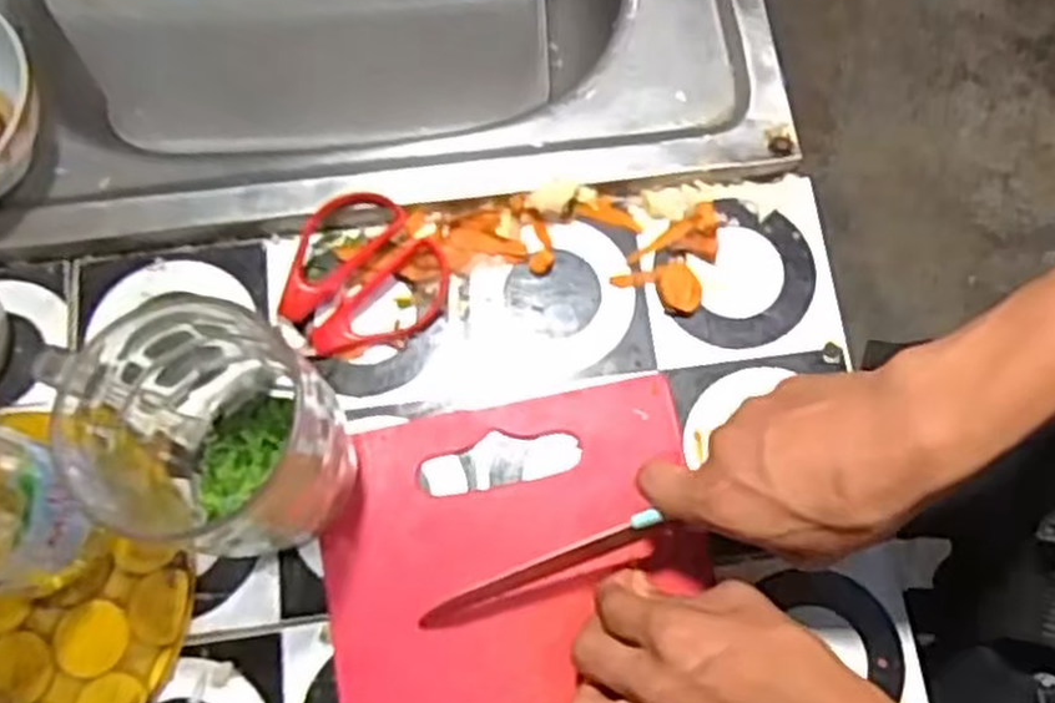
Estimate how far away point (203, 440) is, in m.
0.402
